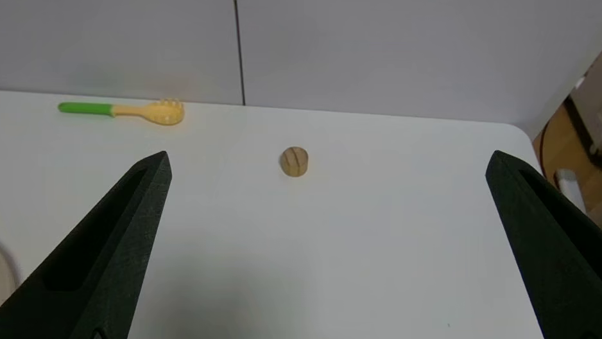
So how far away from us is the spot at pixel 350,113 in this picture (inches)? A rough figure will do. From where the picture was taken, the spot at pixel 350,113 is about 23 inches away.
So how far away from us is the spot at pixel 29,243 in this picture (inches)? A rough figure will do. From where the picture was taken, the spot at pixel 29,243 is about 17 inches away.
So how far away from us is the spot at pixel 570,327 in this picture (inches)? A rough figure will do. From where the picture was taken, the spot at pixel 570,327 is about 3 inches away.
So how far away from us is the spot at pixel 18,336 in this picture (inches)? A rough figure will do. From where the picture was taken, the spot at pixel 18,336 is about 3 inches away.
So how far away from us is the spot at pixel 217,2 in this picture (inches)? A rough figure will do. From where the picture was taken, the spot at pixel 217,2 is about 18 inches away.
